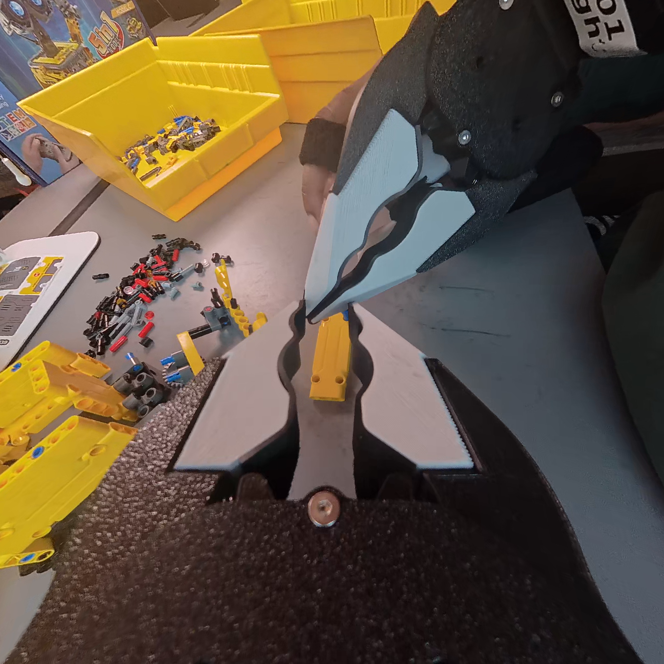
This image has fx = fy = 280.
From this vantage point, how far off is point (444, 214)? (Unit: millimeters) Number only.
137
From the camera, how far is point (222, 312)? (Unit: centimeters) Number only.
22.1
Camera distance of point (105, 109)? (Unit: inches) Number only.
16.9
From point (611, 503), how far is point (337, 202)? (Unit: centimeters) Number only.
18.9
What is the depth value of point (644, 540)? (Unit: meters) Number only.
0.122
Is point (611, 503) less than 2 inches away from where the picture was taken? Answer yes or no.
No.
